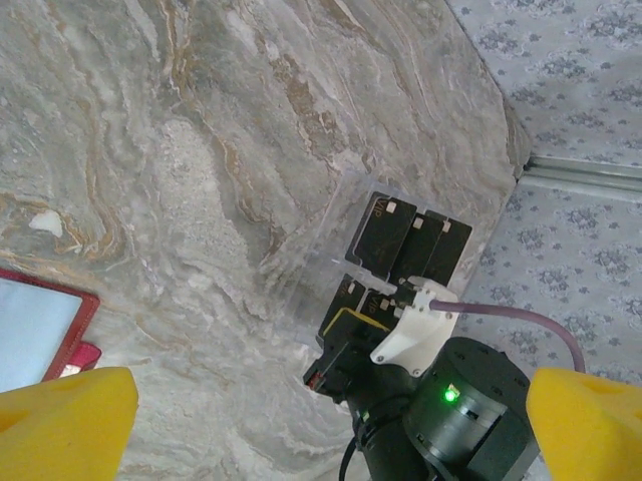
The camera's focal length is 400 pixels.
1. For the fingertips, which is closer: the black credit card at (x=384, y=225) or the red wallet? Reply in plain English.
the red wallet
